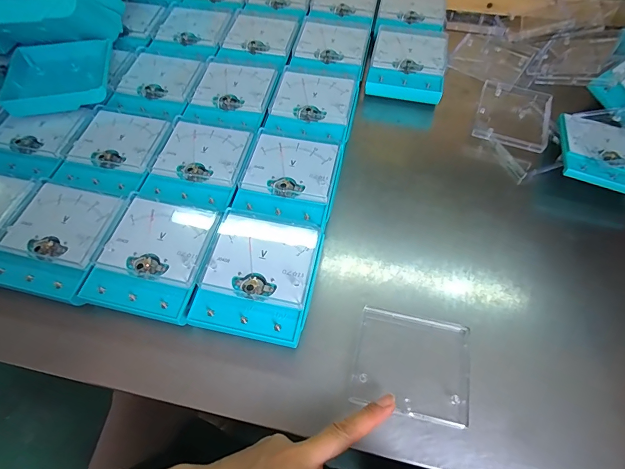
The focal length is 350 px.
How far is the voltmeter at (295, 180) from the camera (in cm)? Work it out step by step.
Edge pixels: (244, 171), (335, 191)
True span ≈ 10.4 cm
Apparent span = √((335 - 244)² + (191 - 171)²) = 93 px
Distance = focal length × true span / apparent span = 350 × 10.4 / 93 = 39.1 cm
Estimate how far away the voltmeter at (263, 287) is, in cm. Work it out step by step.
Edge pixels: (267, 219), (241, 336)
True span ≈ 11.5 cm
Apparent span = √((267 - 241)² + (336 - 219)²) = 120 px
Distance = focal length × true span / apparent span = 350 × 11.5 / 120 = 33.5 cm
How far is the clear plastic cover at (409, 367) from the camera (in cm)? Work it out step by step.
Edge pixels: (354, 356), (469, 378)
True span ≈ 10.4 cm
Apparent span = √((469 - 354)² + (378 - 356)²) = 117 px
Distance = focal length × true span / apparent span = 350 × 10.4 / 117 = 31.1 cm
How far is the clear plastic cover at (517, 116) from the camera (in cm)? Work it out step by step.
Edge pixels: (477, 108), (549, 126)
True span ≈ 9.7 cm
Apparent span = √((549 - 477)² + (126 - 108)²) = 74 px
Distance = focal length × true span / apparent span = 350 × 9.7 / 74 = 45.9 cm
